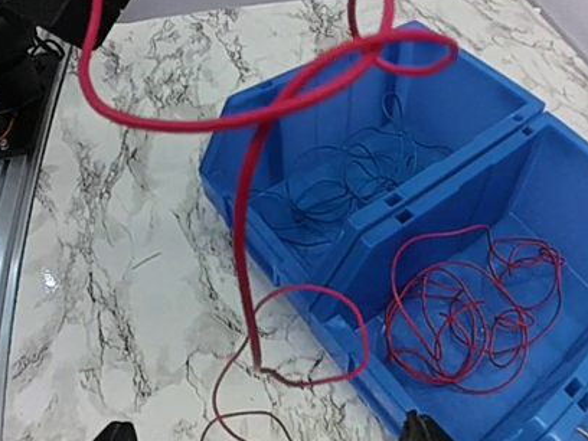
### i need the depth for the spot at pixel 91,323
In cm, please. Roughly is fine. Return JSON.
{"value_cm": 37}

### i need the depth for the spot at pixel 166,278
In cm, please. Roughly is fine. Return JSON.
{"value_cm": 40}

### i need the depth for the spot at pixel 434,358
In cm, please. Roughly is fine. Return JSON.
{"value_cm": 35}

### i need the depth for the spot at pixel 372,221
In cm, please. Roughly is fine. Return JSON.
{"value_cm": 29}

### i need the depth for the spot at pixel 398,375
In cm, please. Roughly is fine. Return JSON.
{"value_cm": 35}

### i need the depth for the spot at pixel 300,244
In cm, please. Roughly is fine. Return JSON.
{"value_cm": 41}

